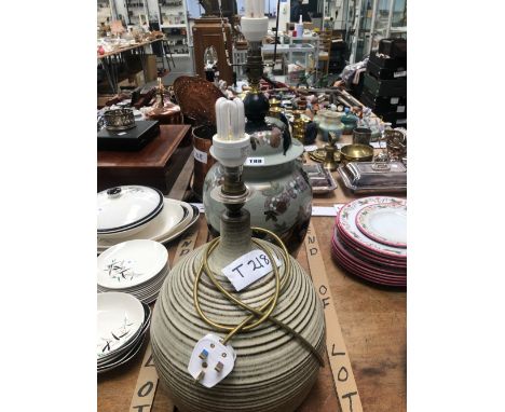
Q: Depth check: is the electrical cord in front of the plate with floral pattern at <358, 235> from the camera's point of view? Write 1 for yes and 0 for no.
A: 1
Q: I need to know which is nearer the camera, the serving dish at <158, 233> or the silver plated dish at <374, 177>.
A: the serving dish
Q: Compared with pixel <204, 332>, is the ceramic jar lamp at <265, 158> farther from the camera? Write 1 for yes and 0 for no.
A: 1
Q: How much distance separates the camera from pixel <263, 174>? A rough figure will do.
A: approx. 838 mm
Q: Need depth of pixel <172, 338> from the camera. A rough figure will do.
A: approx. 628 mm
